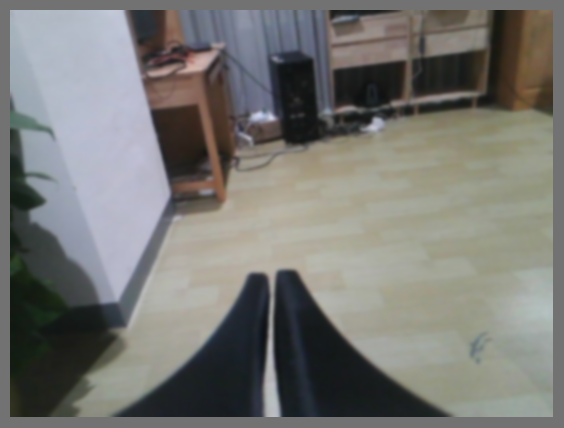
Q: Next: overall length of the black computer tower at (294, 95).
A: Estimated 0.68 meters.
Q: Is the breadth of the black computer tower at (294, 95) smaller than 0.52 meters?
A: yes
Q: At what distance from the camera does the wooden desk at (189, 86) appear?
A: About 2.10 meters.
